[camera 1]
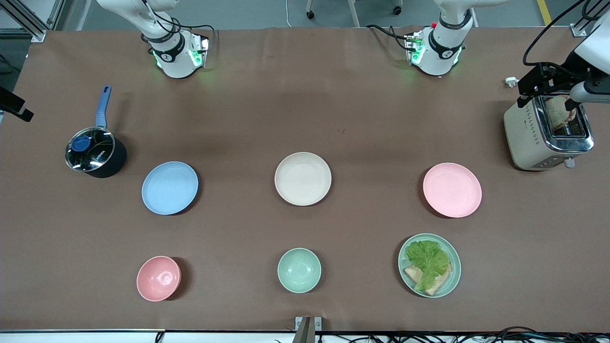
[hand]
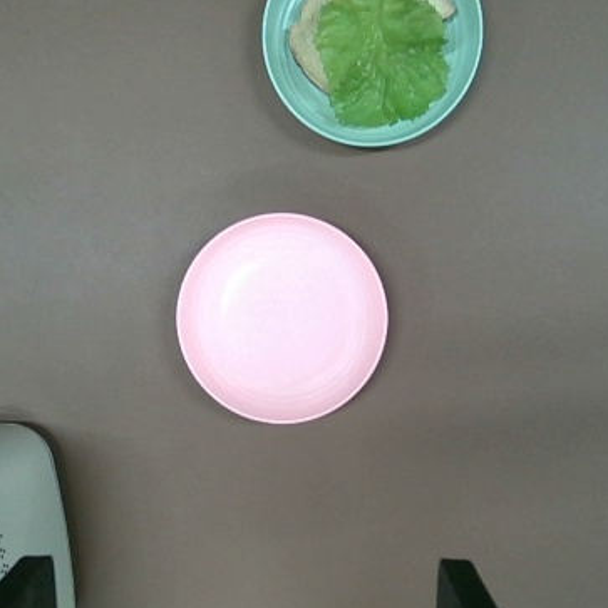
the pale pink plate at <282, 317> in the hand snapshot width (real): 20.4 cm
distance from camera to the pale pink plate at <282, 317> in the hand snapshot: 63.6 cm
